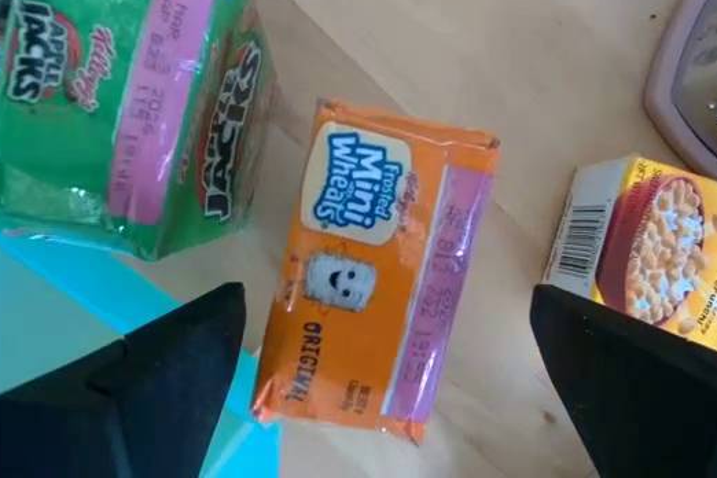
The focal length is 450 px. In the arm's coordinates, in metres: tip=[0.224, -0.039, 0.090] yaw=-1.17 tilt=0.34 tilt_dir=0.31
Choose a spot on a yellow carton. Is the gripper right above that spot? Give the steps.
Yellow carton: pixel (683, 264)
Spot straight below the gripper: (394, 303)
Gap right in the picture ≈ 0.125 m
Gap up in the picture ≈ 0.002 m
Picture right, in the arm's axes = (cos(yaw), sin(yaw)) = (cos(-1.17), sin(-1.17)) = (0.390, -0.921)
Picture up, in the arm's axes = (-sin(yaw), cos(yaw)) = (0.921, 0.390)
Move = gap right * picture right + gap up * picture up = 0.125 * (0.390, -0.921) + 0.002 * (0.921, 0.390) = (0.051, -0.114) m
Target = tip + move = (0.224, -0.039) + (0.051, -0.114) = (0.275, -0.153) m
Length of the move = sqrt(0.051^2 + (-0.114)^2) = 0.125 m
Lined up (within 0.02 m)? 0.125 >= 0.02, so no
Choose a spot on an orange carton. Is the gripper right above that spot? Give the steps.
Orange carton: pixel (367, 306)
Spot straight below the gripper: (394, 303)
Gap right in the picture ≈ -0.008 m
Gap up in the picture ≈ 0.002 m
Picture right, in the arm's axes = (cos(yaw), sin(yaw)) = (cos(-1.17), sin(-1.17)) = (0.390, -0.921)
Picture up, in the arm's axes = (-sin(yaw), cos(yaw)) = (0.921, 0.390)
Move = gap right * picture right + gap up * picture up = -0.008 * (0.390, -0.921) + 0.002 * (0.921, 0.390) = (-0.001, 0.008) m
Target = tip + move = (0.224, -0.039) + (-0.001, 0.008) = (0.223, -0.031) m
Length of the move = sqrt((-0.001)^2 + 0.008^2) = 0.008 m
Lined up (within 0.02 m)? 0.008 < 0.02, so yes
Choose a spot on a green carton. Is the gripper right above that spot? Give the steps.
Green carton: pixel (121, 114)
Spot straight below the gripper: (394, 303)
Gap right in the picture ≈ -0.057 m
Gap up in the picture ≈ 0.040 m
Picture right, in the arm's axes = (cos(yaw), sin(yaw)) = (cos(-1.17), sin(-1.17)) = (0.390, -0.921)
Picture up, in the arm's axes = (-sin(yaw), cos(yaw)) = (0.921, 0.390)
Move = gap right * picture right + gap up * picture up = -0.057 * (0.390, -0.921) + 0.040 * (0.921, 0.390) = (0.015, 0.068) m
Target = tip + move = (0.224, -0.039) + (0.015, 0.068) = (0.239, 0.029) m
Length of the move = sqrt(0.015^2 + 0.068^2) = 0.070 m
Lined up (within 0.02 m)? 0.070 >= 0.02, so no
